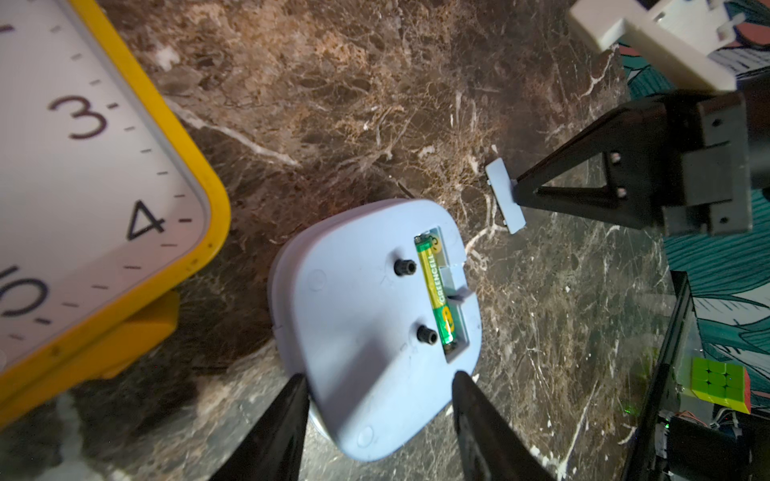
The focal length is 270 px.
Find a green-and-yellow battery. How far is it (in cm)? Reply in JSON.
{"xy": [442, 314], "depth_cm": 12.4}
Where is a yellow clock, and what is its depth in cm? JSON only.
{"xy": [116, 206], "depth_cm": 7.5}
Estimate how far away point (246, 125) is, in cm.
12.1
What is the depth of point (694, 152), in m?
0.139
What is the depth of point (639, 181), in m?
0.163
